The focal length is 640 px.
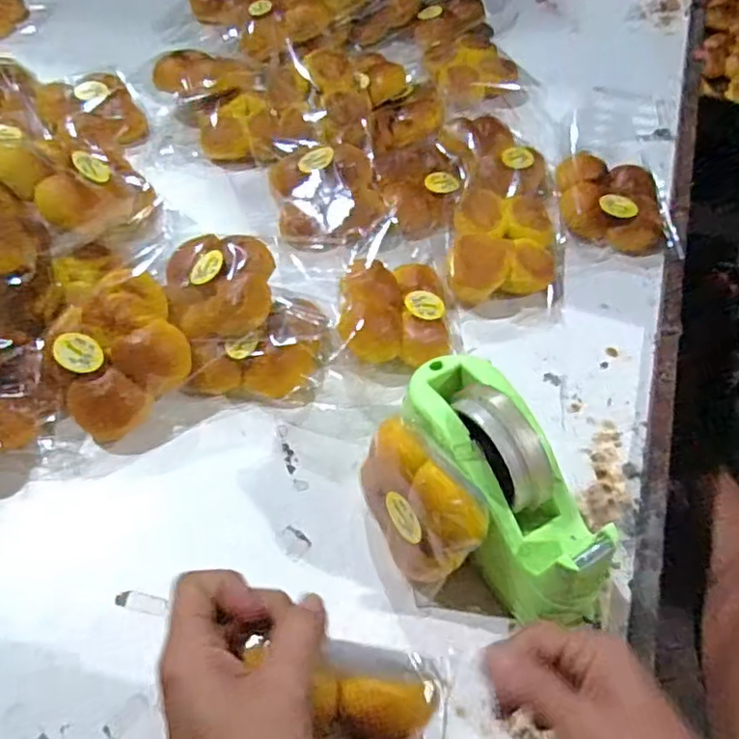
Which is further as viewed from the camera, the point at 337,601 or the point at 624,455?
the point at 624,455

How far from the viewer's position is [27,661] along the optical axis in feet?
1.501

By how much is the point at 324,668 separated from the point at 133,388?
1.075ft

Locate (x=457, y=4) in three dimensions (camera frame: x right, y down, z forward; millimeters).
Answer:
(130, -538, 940)

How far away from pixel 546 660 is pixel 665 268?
489 millimetres

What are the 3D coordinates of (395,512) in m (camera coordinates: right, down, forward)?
(0.018, 0.104, 0.462)

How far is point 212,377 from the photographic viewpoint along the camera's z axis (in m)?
0.567

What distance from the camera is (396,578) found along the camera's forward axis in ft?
1.637

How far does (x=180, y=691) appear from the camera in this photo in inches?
10.80

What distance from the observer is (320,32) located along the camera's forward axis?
0.800 metres

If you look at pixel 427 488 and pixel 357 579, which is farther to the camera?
pixel 357 579

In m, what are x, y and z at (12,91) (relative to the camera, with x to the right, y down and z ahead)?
(-0.446, -0.348, 0.798)

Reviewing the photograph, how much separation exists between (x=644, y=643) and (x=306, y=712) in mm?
302

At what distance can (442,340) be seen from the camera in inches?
23.19

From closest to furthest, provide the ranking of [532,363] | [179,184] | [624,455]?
1. [624,455]
2. [532,363]
3. [179,184]

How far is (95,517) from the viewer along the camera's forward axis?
0.521 m

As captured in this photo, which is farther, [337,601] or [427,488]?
[337,601]

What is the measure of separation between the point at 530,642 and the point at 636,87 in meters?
0.825

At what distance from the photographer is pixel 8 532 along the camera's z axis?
0.510 meters

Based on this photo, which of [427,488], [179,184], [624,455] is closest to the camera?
[427,488]

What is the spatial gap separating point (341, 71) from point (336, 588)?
0.570m

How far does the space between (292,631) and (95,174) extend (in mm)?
519

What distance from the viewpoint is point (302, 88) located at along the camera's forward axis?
29.49 inches
